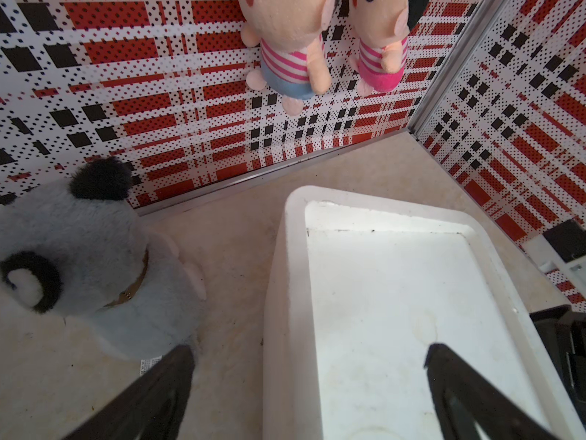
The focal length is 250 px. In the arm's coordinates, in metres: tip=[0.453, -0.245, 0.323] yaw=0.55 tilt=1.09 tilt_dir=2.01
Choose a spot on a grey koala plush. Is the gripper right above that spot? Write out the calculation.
Grey koala plush: at (72, 254)
Where the gripper would land: (265, 388)
Gap right in the image ~ -0.170 m
Gap up in the image ~ 0.077 m
Image right, in the arm's axes = (cos(yaw), sin(yaw)) = (cos(0.55), sin(0.55)) = (0.853, 0.523)
Image up, in the arm's axes = (-sin(yaw), cos(yaw)) = (-0.523, 0.853)
Move = gap right * image right + gap up * image up = -0.170 * (0.853, 0.523) + 0.077 * (-0.523, 0.853) = (-0.185, -0.023) m
Target = tip + move = (0.453, -0.245) + (-0.185, -0.023) = (0.268, -0.268) m
Distance to move = sqrt((-0.185)**2 + (-0.023)**2) = 0.186 m
Lined up (within 0.02 m)? 0.186 >= 0.02, so no
